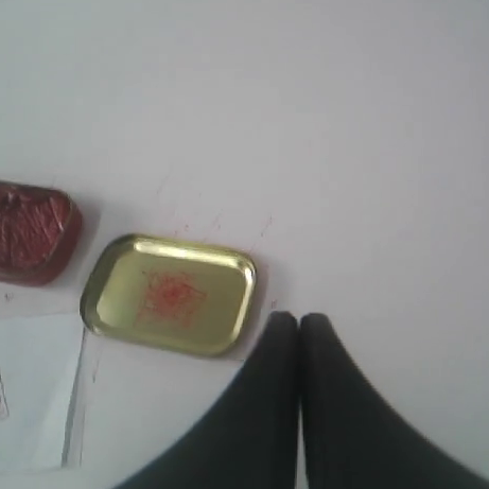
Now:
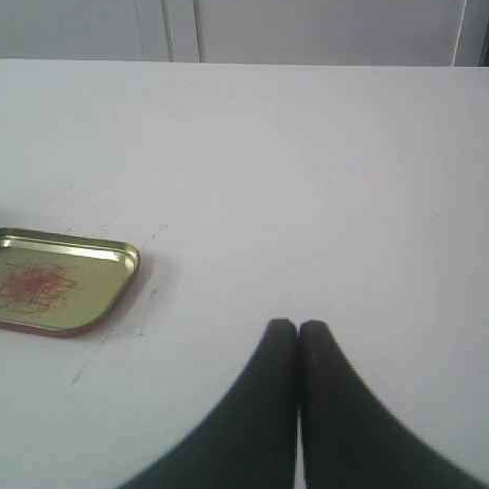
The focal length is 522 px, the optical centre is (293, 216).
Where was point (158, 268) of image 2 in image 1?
[273, 276]
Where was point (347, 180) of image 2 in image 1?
[448, 149]
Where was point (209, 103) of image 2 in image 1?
[292, 30]
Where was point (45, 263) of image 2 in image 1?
[174, 272]
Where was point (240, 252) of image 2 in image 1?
[345, 254]
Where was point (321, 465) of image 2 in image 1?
on the gripper
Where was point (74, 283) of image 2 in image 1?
[204, 295]
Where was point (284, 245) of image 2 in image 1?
[387, 243]
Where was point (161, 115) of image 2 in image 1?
[244, 54]
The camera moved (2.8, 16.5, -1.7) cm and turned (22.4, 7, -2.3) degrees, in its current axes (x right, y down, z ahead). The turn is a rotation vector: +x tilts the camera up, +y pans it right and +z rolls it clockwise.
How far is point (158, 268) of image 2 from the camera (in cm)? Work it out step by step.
Match in image 1: (273, 276)
Lens distortion: small
With the camera's turn undone = (273, 276) rotated by (-22.4, -7, 2.3) degrees = (193, 505)
Shift in y = 505 - 268 = 237 px
Pixels from centre = 505 - 216 = 289 px
Depth = (focal length · move down - pixels from centre · move ahead) / shift = (522 · 16.5 - 289 · (-1.7)) / 237 = (8613 - (-491.3)) / 237 = 9104.3 / 237 = 38.4 cm
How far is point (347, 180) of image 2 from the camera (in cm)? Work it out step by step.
Match in image 1: (448, 149)
Lens distortion: small
With the camera's turn undone = (448, 149) rotated by (-22.4, -7, 2.3) degrees = (382, 361)
Shift in y = 361 - 180 = 181 px
Pixels from centre = 361 - 216 = 145 px
Depth = (focal length · move down - pixels from centre · move ahead) / shift = (522 · 16.5 - 145 · (-1.7)) / 181 = (8613 - (-246.5)) / 181 = 8859.5 / 181 = 48.9 cm
